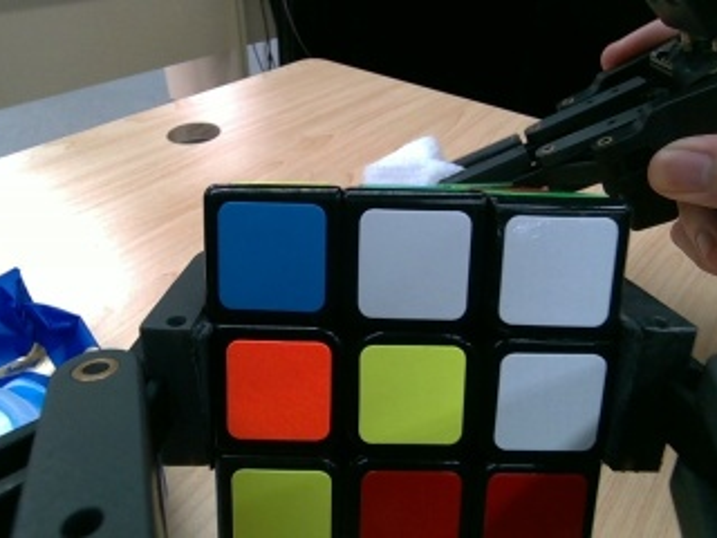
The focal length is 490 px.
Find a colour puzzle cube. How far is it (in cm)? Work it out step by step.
Location: (415, 305)
Edges: (205, 360), (617, 360)
Span in pixels = 617 − 205 = 412 px
Real span ≈ 6.5 cm
Distance from the camera = focal length × real span / span in pixels = 490 × 6.5 / 412 = 7.7 cm
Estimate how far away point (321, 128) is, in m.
0.465
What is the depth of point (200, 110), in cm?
49.8
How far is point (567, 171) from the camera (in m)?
0.193
